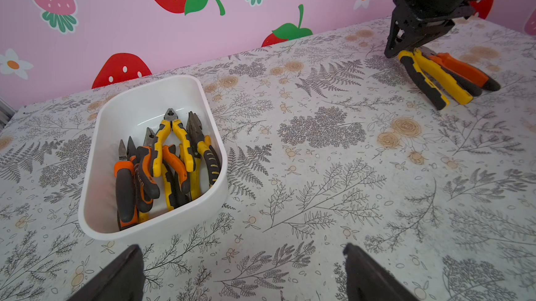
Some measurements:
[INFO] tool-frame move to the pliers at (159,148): left 11.5 cm, down 4.6 cm, forward 16.7 cm
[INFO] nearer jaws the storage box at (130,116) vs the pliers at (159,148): the pliers
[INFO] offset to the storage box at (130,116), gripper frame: left 20.1 cm, down 4.4 cm, forward 26.5 cm
